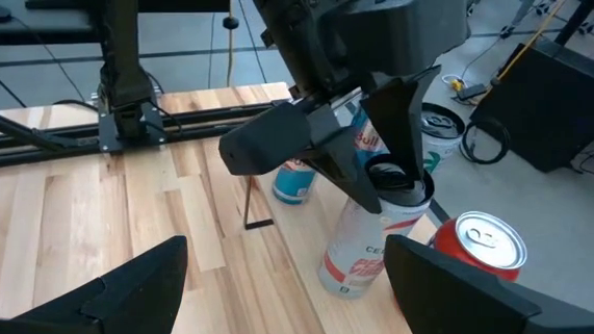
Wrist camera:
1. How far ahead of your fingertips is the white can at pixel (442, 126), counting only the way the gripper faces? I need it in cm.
Something like 21.4 cm.
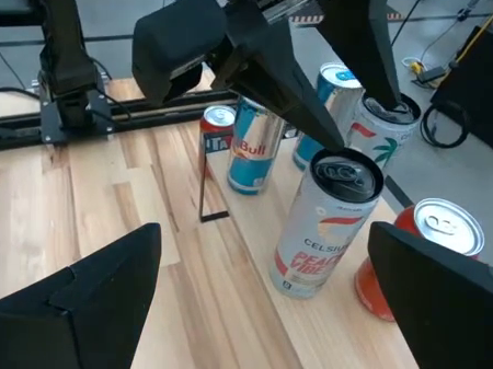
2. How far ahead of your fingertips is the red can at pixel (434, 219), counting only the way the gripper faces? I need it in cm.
Something like 15.3 cm.
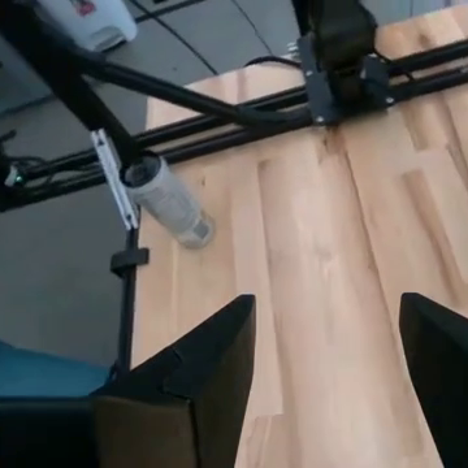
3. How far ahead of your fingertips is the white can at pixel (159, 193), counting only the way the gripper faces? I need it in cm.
Something like 37.9 cm.
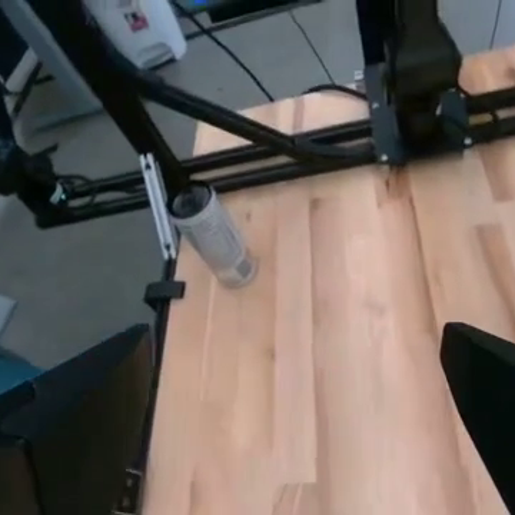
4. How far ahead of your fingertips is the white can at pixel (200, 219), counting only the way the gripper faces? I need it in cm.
Something like 38.7 cm.
